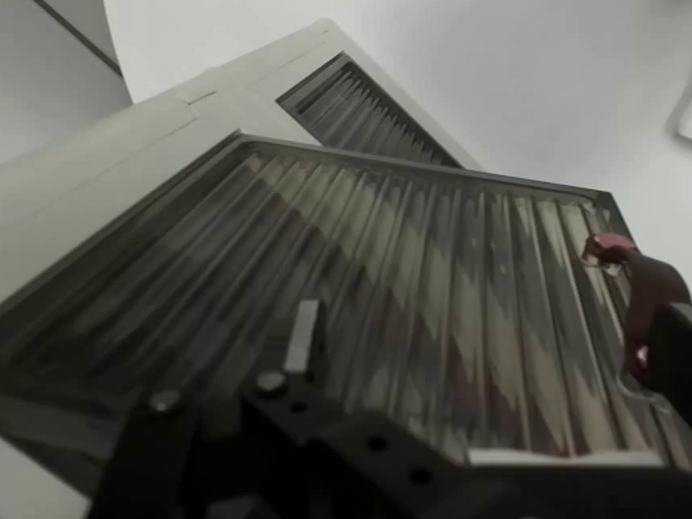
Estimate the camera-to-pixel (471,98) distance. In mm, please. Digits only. 582
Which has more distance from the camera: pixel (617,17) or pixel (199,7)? pixel (199,7)
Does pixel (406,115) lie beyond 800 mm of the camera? Nope
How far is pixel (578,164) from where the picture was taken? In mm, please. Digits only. 584
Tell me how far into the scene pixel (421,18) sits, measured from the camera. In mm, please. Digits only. 561
